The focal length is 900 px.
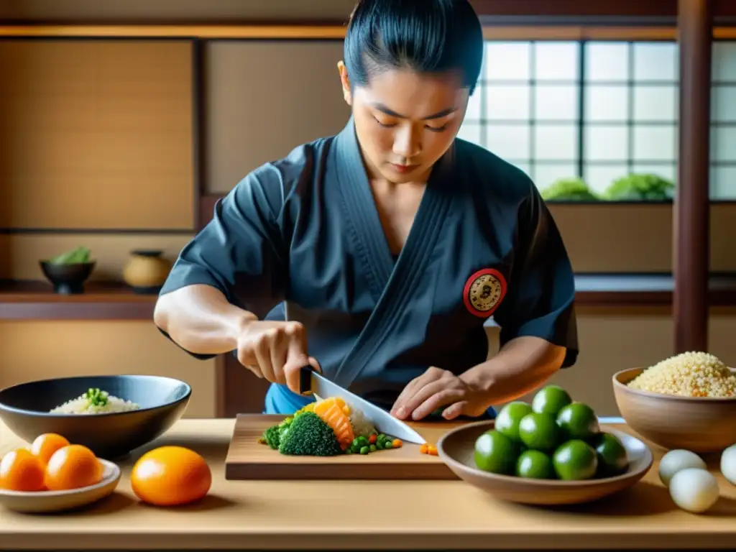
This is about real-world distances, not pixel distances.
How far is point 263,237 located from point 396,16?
534 mm

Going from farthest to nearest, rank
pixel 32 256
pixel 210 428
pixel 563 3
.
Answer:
pixel 32 256, pixel 563 3, pixel 210 428

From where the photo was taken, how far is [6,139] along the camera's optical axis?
4.86m

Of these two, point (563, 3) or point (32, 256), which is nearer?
point (563, 3)

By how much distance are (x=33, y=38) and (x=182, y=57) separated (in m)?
0.81

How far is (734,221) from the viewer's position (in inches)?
218

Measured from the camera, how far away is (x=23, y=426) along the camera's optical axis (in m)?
1.45

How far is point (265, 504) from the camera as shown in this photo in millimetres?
1297

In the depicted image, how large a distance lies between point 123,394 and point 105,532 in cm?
53

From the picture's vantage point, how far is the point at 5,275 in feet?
16.4

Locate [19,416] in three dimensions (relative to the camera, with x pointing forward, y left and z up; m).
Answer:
(1.44, 0.56, -0.22)

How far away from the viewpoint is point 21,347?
4.82 meters

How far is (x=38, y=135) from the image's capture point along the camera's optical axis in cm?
486

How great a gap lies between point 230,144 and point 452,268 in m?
3.14

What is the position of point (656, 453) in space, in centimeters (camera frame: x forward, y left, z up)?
(158, -51, -31)

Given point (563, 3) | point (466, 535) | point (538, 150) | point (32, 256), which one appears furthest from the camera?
point (538, 150)

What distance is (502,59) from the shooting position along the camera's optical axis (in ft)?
19.0

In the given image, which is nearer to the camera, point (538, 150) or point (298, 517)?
point (298, 517)

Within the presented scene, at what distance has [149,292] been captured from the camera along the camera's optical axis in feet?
14.8

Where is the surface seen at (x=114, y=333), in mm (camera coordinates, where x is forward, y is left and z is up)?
(4754, 1339, -306)

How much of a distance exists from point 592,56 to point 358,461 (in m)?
4.97

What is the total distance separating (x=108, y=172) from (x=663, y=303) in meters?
3.01

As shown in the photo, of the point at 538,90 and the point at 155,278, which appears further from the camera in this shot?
the point at 538,90
